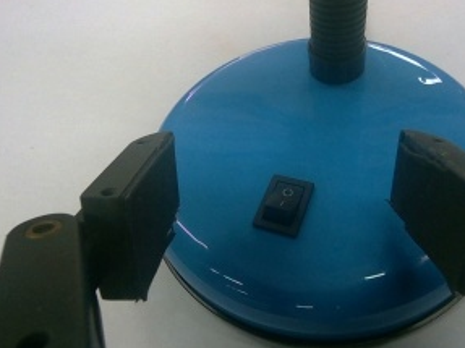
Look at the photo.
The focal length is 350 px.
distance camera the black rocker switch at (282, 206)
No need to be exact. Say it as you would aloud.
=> five inches
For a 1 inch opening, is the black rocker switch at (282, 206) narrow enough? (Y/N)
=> Y
